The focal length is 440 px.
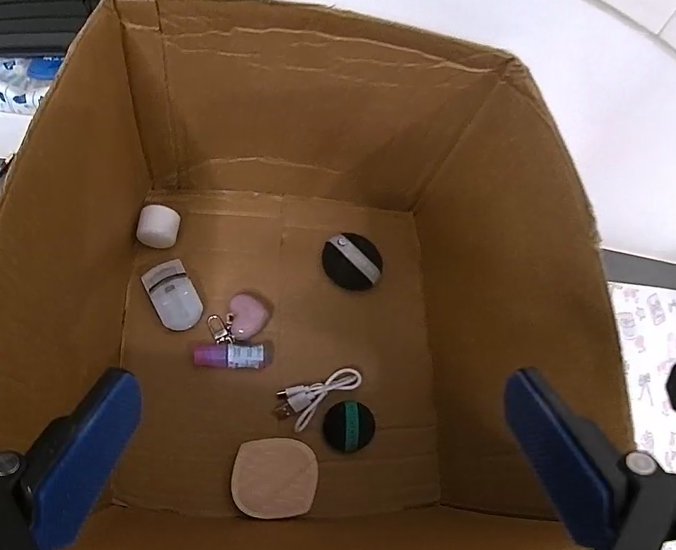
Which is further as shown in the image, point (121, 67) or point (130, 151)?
point (130, 151)

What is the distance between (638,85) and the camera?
26.1 centimetres

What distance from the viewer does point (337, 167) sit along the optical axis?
376 mm

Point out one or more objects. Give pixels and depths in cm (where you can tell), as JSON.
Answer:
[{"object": "pink heart keychain", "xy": [251, 316], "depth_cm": 33.9}, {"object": "white eyelash curler", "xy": [172, 304], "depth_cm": 32.8}, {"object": "open cardboard box", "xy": [490, 215], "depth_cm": 29.4}, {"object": "small purple tube", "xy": [234, 355], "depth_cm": 32.4}, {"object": "white cap", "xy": [158, 226], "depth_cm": 33.4}, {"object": "white USB cable", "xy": [317, 396]}]

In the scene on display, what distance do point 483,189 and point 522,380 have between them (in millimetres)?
226

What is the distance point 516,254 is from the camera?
0.264m

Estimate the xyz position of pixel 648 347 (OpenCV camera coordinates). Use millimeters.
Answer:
(414, 104, 466)

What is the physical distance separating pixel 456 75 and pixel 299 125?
0.421ft

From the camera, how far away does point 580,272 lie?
0.667 ft

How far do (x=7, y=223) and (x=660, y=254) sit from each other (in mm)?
737

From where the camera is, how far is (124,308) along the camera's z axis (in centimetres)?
32.8

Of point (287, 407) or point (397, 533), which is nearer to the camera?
point (397, 533)

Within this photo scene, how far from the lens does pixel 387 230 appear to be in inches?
16.40

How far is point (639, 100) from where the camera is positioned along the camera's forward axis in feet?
0.900

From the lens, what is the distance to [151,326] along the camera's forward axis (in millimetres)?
332

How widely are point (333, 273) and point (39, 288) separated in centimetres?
24.7

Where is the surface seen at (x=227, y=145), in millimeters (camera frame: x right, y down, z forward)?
(-93, -108, 345)
